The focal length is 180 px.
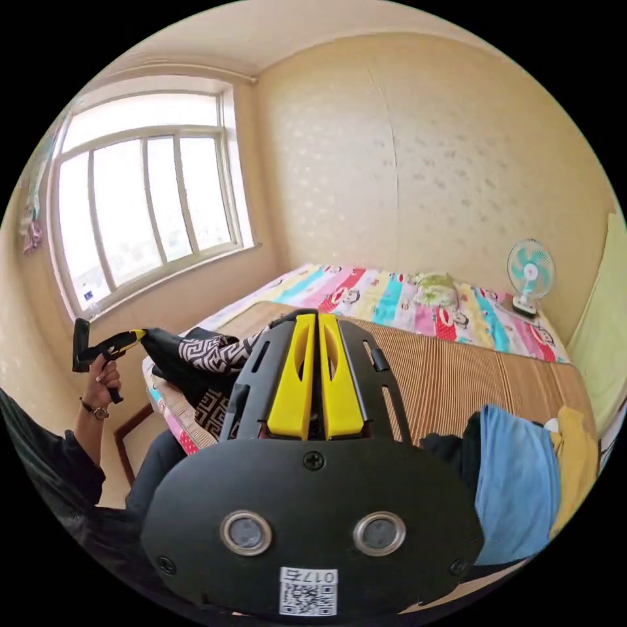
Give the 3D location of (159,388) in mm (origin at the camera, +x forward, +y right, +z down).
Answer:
(556, -630, 276)

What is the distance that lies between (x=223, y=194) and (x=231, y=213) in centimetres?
20.2

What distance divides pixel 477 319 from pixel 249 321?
3.843 feet

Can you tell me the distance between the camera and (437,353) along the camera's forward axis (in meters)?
0.576

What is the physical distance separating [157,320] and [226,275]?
0.663 metres

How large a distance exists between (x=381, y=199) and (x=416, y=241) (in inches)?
14.88

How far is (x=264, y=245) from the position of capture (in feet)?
5.409

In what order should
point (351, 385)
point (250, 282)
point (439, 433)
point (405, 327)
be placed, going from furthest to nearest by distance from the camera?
point (250, 282), point (405, 327), point (439, 433), point (351, 385)

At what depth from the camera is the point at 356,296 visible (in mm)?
1002

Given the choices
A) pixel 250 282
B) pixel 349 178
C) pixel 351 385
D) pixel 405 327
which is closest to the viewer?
pixel 351 385

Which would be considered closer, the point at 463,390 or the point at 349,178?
the point at 463,390

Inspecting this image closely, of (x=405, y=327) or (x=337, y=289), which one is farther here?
(x=337, y=289)

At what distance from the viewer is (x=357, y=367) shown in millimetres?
81

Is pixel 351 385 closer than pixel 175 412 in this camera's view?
Yes

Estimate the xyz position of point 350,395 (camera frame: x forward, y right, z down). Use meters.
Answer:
(0.070, 0.015, 0.030)

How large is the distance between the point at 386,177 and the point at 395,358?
115.3 centimetres

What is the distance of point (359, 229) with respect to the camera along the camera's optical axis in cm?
124.6

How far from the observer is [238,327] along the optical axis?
34.94 inches

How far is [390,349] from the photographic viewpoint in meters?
0.632

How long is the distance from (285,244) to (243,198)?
0.592 m

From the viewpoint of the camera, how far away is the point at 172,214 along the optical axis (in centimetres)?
102.8

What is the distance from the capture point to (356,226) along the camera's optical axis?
1.245 meters

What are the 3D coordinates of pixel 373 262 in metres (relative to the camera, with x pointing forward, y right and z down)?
(1.316, 0.447, -0.438)
